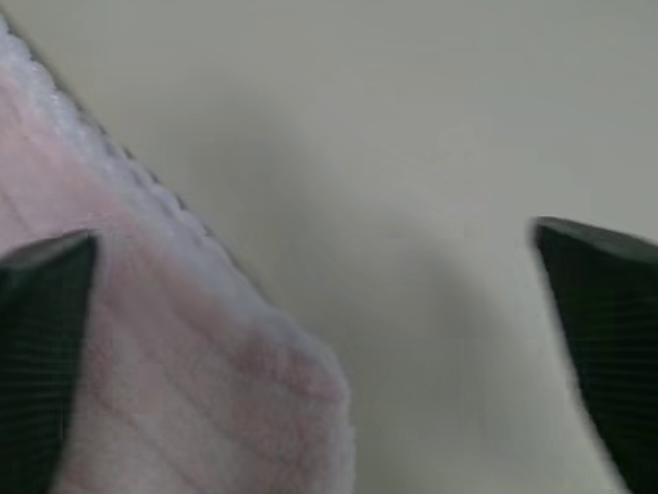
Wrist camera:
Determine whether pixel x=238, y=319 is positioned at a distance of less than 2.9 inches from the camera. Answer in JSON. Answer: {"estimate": false}
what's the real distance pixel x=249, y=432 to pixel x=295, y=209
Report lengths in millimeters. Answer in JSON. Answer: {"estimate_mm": 62}
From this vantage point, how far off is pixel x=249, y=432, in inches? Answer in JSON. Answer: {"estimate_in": 4.3}
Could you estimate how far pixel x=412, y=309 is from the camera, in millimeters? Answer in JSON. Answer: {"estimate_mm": 149}
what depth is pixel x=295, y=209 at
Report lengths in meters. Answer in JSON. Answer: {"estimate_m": 0.155}
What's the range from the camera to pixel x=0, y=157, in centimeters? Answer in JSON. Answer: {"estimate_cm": 12.5}
